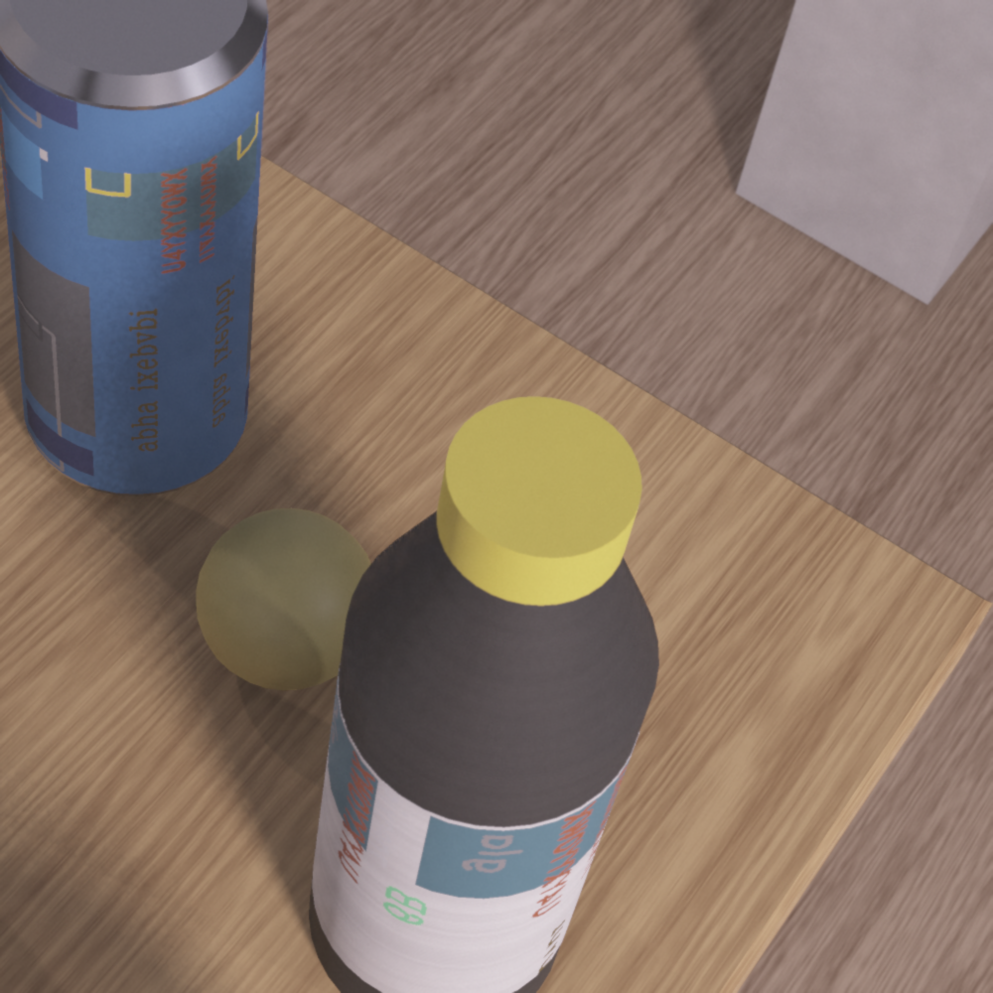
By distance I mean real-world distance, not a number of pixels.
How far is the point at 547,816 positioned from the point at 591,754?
17mm

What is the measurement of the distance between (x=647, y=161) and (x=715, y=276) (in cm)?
12.2

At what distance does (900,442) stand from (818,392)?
69mm

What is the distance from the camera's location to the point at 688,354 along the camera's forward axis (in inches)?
61.29

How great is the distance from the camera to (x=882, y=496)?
4.935 ft

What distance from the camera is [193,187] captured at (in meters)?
0.421

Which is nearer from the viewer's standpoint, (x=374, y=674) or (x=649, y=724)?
(x=374, y=674)

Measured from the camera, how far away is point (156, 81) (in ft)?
1.306

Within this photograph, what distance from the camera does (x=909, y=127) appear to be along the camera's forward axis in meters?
1.508

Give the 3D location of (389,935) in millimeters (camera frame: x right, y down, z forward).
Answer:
(-20, 83, 405)

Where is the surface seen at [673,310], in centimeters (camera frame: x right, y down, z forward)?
(13.0, -13.7, 157.9)

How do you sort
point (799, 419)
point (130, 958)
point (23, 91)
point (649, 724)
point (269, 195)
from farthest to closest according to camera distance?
point (799, 419), point (269, 195), point (649, 724), point (130, 958), point (23, 91)

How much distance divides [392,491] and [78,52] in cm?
15.1

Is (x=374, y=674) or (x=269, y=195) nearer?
(x=374, y=674)

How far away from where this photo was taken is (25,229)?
0.438m

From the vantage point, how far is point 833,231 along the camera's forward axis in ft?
5.304

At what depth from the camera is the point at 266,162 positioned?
22.49 inches
